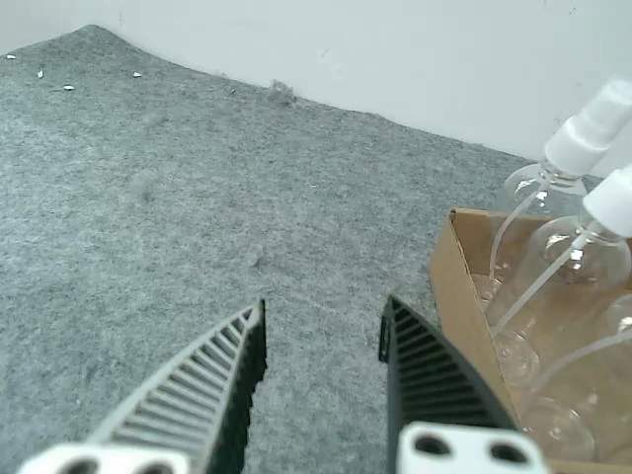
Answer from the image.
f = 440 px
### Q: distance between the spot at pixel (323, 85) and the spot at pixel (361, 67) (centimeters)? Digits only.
4.6

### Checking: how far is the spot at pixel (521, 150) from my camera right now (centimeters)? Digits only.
44.3

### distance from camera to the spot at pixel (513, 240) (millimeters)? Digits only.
249

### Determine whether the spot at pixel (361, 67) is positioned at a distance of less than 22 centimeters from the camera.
no

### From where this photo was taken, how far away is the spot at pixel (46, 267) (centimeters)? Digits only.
27.2

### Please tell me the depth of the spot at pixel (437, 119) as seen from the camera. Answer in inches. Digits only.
17.8

